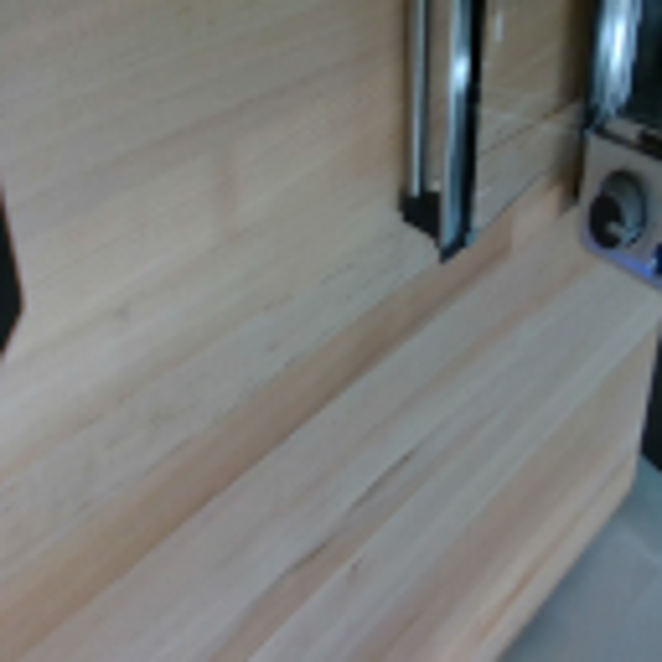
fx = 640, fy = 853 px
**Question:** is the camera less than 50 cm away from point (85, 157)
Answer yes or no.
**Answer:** yes

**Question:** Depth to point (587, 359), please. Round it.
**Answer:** The camera is 63 cm from point (587, 359).

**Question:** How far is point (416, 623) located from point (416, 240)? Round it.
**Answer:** Around 27 cm.

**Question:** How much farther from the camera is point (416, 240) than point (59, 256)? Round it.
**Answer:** 13 cm more distance.

